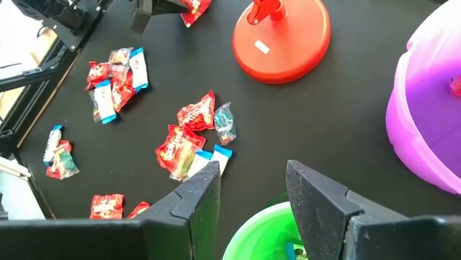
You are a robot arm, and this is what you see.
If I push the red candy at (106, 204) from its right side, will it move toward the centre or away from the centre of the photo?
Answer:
away from the centre
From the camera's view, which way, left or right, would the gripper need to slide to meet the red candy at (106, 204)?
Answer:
left
